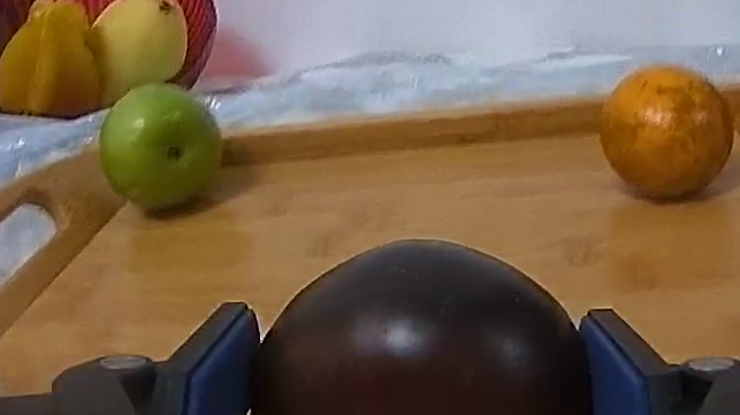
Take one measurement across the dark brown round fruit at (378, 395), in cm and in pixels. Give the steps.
Real span ≈ 4.9 cm
Edge pixels: (252, 395), (588, 395)
Apparent span = 588 - 252 = 336 px
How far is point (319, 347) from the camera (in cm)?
11.7
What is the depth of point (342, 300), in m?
0.121
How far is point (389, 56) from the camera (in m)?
0.740
